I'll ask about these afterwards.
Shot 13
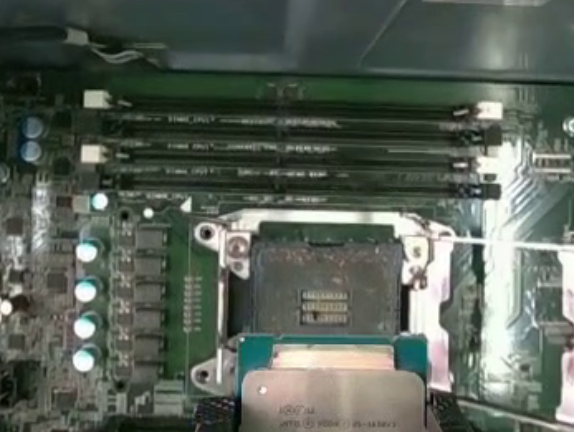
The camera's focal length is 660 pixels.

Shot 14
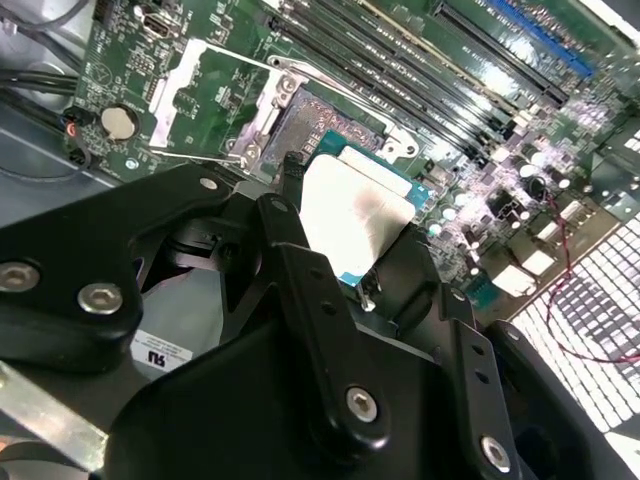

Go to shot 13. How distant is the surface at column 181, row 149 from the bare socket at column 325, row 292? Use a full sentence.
The direct distance between the bare socket at column 325, row 292 and the surface at column 181, row 149 works out to 3.1 in.
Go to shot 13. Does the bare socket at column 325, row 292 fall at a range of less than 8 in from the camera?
no
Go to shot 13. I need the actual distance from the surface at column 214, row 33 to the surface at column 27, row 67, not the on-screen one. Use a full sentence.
The direct distance between the surface at column 214, row 33 and the surface at column 27, row 67 works out to 3.7 in.
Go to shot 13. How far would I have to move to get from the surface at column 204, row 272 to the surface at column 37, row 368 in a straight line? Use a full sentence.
The direct distance between the surface at column 204, row 272 and the surface at column 37, row 368 works out to 2.9 in.
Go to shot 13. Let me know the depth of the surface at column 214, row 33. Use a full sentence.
The surface at column 214, row 33 appears at a camera distance of 7.7 in.
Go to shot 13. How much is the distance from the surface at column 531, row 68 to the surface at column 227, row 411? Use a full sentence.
The Euclidean distance from the surface at column 531, row 68 to the surface at column 227, row 411 measures 6.6 in.
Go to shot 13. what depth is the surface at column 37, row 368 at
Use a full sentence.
The range from the camera to the surface at column 37, row 368 is 10.2 in.
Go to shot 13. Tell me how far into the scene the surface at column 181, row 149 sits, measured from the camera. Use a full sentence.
The z-distance from the camera to the surface at column 181, row 149 is 10.1 in.
